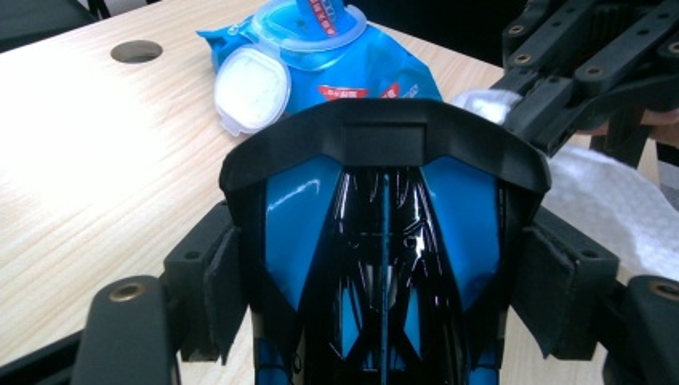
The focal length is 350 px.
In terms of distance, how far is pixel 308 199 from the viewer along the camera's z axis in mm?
73

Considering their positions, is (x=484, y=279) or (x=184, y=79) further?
(x=184, y=79)

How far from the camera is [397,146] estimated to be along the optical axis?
0.068 metres

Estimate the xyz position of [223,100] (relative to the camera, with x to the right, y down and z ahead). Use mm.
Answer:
(-98, -78, 291)

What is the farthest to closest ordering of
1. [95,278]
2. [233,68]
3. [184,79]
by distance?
[184,79] > [233,68] > [95,278]

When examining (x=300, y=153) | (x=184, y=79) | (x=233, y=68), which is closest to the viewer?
(x=300, y=153)

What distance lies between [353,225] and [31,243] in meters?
0.239

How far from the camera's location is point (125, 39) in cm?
37.9

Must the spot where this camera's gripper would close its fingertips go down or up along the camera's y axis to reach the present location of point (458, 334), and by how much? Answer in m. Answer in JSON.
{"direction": "down", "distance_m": 0.023}

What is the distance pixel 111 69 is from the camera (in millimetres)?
339

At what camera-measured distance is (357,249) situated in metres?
0.074

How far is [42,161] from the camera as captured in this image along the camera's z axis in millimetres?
255

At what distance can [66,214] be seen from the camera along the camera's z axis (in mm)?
228

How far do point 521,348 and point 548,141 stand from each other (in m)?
0.146

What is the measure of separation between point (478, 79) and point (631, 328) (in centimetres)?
40.7

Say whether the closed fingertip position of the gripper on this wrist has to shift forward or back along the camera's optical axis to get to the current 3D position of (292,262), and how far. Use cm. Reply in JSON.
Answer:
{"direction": "back", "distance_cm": 3.8}

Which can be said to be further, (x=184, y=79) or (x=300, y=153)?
(x=184, y=79)

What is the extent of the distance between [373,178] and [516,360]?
0.187 m

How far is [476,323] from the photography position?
75 mm

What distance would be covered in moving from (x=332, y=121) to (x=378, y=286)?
0.036m

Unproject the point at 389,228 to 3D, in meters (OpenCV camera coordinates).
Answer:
(0.010, 0.007, 0.072)

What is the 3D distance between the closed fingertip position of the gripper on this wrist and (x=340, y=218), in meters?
0.042

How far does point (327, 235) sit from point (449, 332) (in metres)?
0.034

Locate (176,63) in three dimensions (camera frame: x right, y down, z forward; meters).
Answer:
(-0.169, -0.134, 0.359)

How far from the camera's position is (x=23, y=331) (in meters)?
0.180

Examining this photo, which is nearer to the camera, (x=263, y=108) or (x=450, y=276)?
(x=450, y=276)

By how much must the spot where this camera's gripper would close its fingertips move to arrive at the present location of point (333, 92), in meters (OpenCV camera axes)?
(-0.014, -0.078, 0.130)
